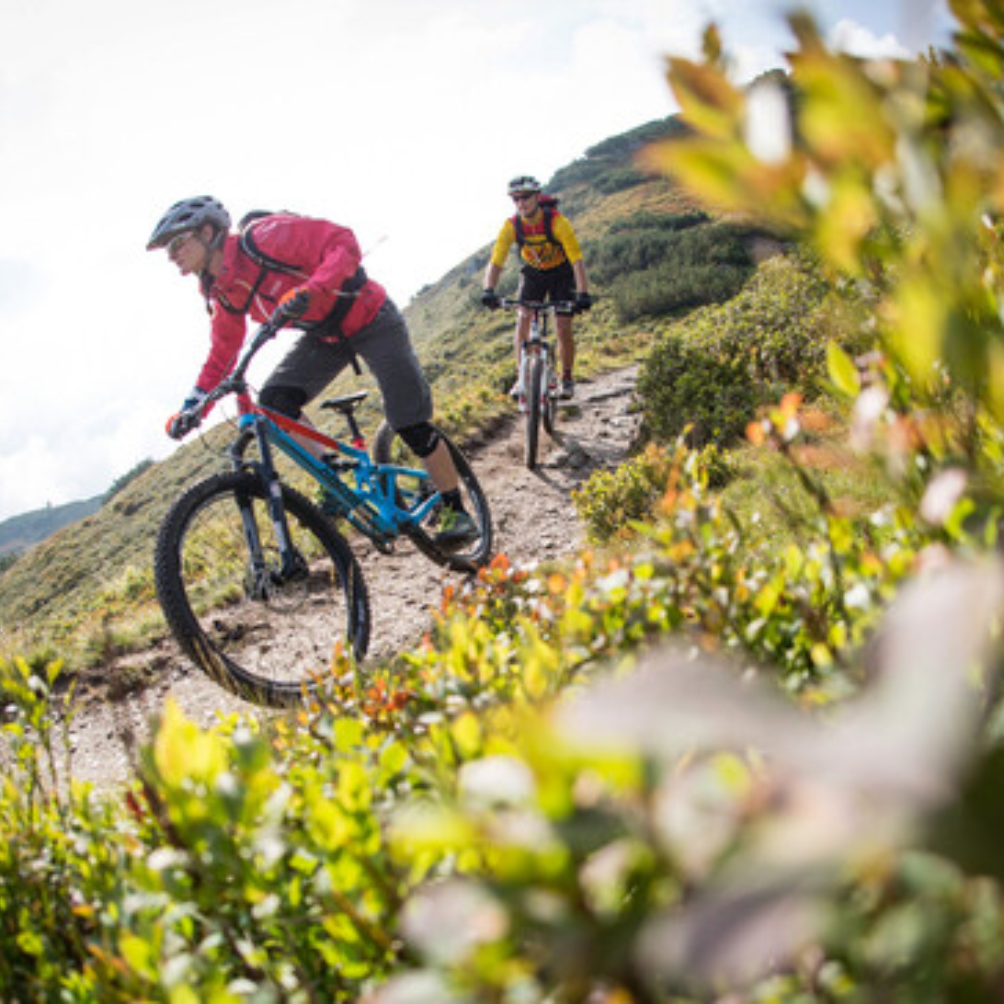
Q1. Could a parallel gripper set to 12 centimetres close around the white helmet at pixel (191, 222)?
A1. no

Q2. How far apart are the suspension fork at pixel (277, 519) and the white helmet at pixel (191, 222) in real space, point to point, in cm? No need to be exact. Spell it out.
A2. one hundred fourteen centimetres

